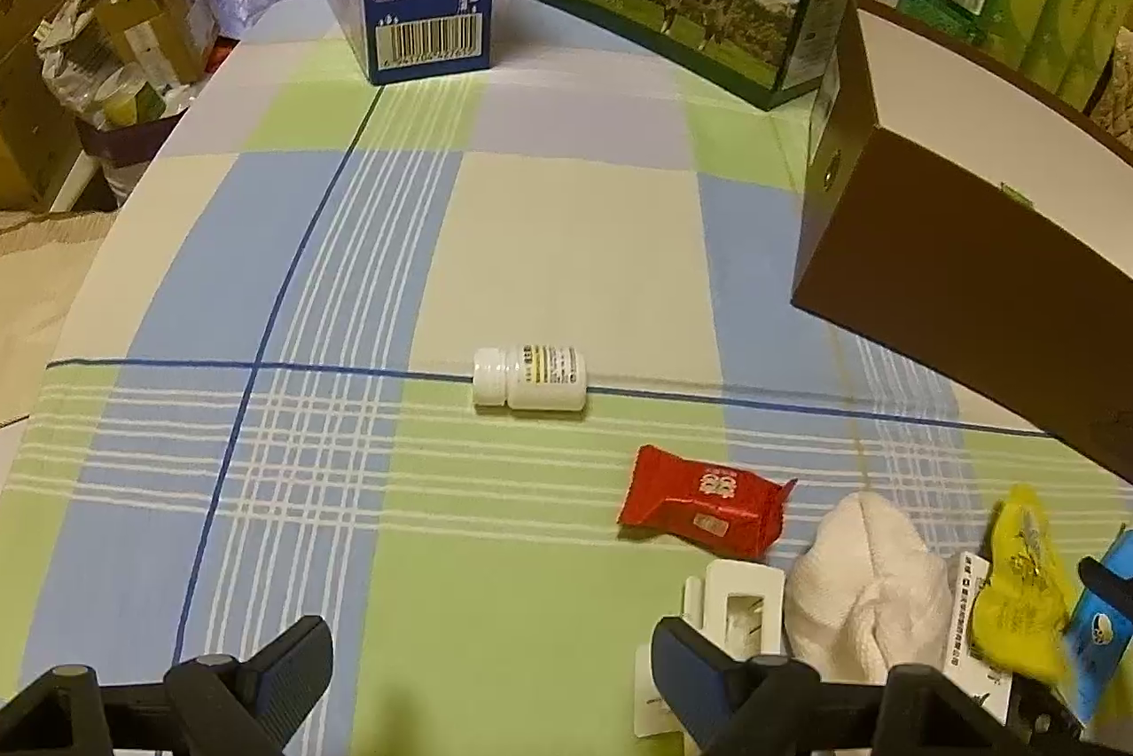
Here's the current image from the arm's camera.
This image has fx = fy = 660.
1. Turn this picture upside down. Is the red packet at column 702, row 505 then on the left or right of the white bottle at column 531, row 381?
left
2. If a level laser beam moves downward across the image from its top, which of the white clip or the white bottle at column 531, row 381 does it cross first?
the white bottle
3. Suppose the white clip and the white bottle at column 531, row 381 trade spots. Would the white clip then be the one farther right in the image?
no
